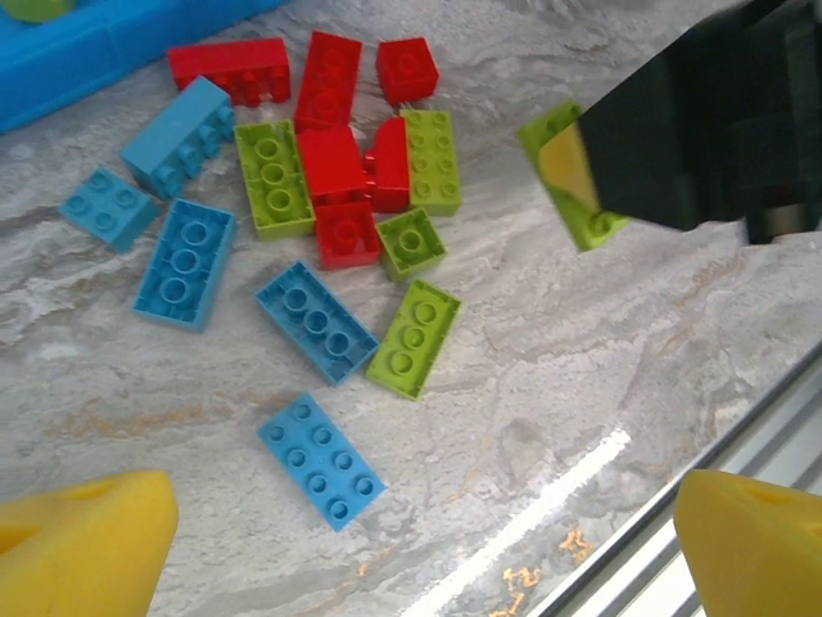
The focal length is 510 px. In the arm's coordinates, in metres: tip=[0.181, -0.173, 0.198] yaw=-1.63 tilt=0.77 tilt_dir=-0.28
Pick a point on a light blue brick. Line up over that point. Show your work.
Light blue brick: pixel (323, 460)
Spot straight below the gripper: (355, 477)
Error right in the image ~ -0.017 m
Error up in the image ~ 0.008 m
Image right, in the arm's axes = (cos(yaw), sin(yaw)) = (cos(-1.63), sin(-1.63)) = (-0.059, -0.998)
Image up, in the arm's axes = (-sin(yaw), cos(yaw)) = (0.998, -0.059)
Move = error right * image right + error up * image up = -0.017 * (-0.059, -0.998) + 0.008 * (0.998, -0.059) = (0.009, 0.016) m
New position = tip + move = (0.181, -0.173) + (0.009, 0.016) = (0.190, -0.157) m
Length of the move = sqrt(0.009**2 + 0.016**2) = 0.018 m
Already lined up (within 0.02 m)? 0.018 < 0.02, so yes
